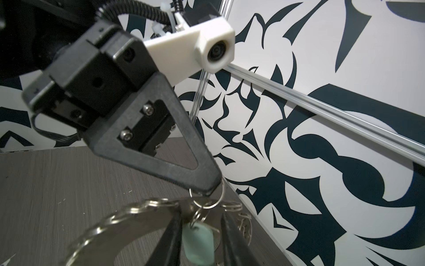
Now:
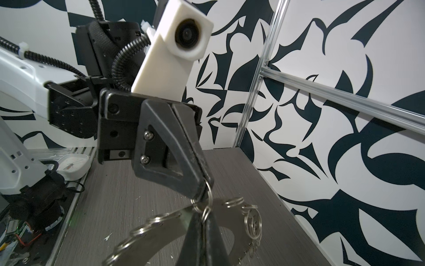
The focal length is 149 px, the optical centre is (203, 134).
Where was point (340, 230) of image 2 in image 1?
[272, 201]
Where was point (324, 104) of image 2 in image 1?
[262, 93]
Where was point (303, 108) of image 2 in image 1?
[246, 97]
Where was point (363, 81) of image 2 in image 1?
[290, 74]
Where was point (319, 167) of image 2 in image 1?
[257, 150]
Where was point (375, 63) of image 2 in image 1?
[298, 60]
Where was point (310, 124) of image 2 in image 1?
[251, 111]
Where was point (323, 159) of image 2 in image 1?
[261, 143]
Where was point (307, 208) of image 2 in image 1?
[248, 186]
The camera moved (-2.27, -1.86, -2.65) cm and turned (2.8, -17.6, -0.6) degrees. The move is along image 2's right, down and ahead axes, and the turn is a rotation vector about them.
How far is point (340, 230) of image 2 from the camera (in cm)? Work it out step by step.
Match in image 1: (272, 201)
Lens distortion: small, but non-square pixels can throw off triangulation
Estimated depth ~ 44.5 cm
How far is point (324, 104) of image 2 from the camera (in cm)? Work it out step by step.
Match in image 1: (262, 93)
Lens distortion: small
With the camera's turn undone = (262, 93) rotated by (-2.8, 17.6, 0.6) degrees = (324, 95)
Disparity in y = 95 - 104 = -9 px, too small to triangulate
Estimated depth ~ 48.4 cm
